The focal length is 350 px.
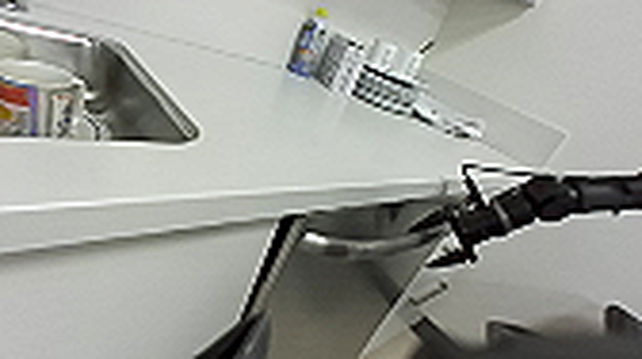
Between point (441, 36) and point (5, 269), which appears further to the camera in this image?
point (441, 36)

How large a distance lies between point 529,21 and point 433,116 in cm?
51.4

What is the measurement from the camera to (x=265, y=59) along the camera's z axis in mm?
1061

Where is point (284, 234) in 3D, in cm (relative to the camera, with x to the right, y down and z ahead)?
(-5.1, 7.7, 48.5)

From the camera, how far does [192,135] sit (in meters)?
0.451

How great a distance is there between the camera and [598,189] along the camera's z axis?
1.982 ft

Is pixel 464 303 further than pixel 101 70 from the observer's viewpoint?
Yes

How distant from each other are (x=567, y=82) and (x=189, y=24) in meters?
1.201

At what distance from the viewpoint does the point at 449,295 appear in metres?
1.468

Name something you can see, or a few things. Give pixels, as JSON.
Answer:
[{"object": "dishwasher", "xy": [326, 295]}]

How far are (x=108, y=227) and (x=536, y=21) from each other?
4.799ft

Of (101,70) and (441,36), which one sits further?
(441,36)

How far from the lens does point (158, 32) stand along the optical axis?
32.71 inches

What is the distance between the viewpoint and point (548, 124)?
3.971 feet

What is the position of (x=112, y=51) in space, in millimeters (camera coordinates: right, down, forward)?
(-389, -240, 647)

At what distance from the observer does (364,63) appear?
1.151 metres

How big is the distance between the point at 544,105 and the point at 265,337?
1.403 meters

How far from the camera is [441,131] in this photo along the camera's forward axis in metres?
1.170
